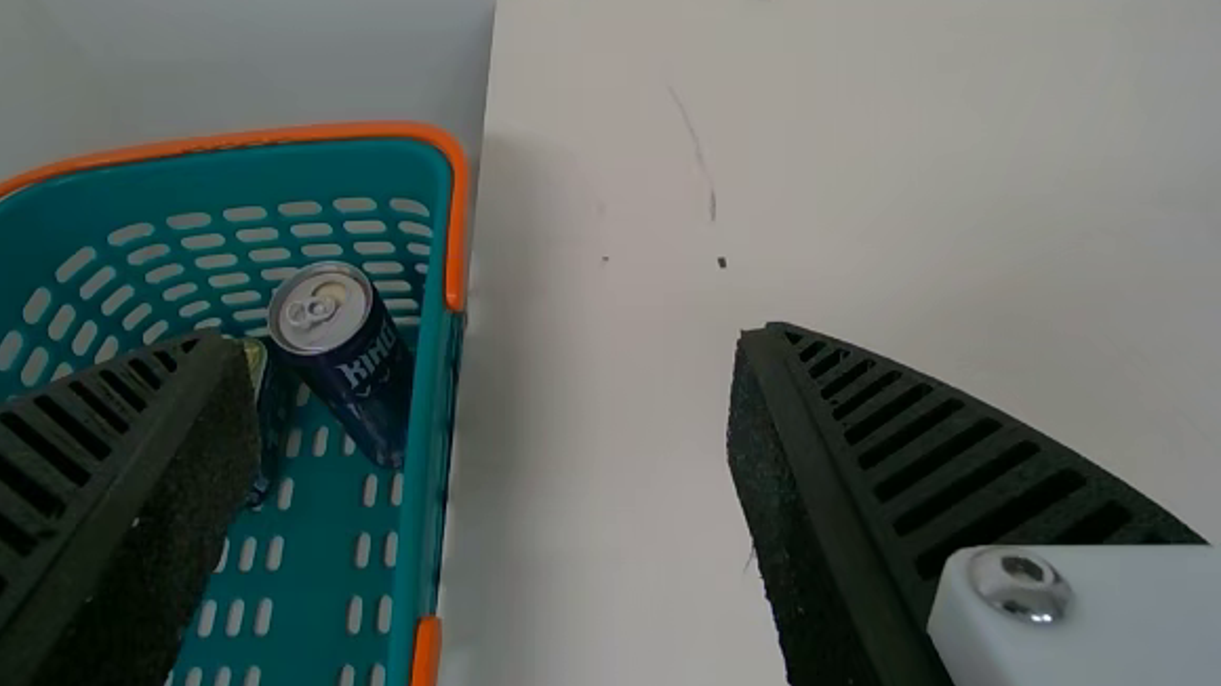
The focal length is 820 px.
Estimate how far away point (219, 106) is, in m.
0.639
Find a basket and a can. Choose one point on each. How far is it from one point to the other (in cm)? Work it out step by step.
Basket: pixel (91, 257), depth: about 47.7 cm
Can: pixel (333, 331), depth: about 40.3 cm
Offset in the image plane: about 16.6 cm
Depth offset = 47.7 - 40.3 = 7.4 cm
Distance = sqrt(offset in the image plane^2 + depth offset^2) = sqrt(16.6^2 + 7.4^2) = 18.2 cm
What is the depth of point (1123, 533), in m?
0.076
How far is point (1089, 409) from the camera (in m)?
0.344
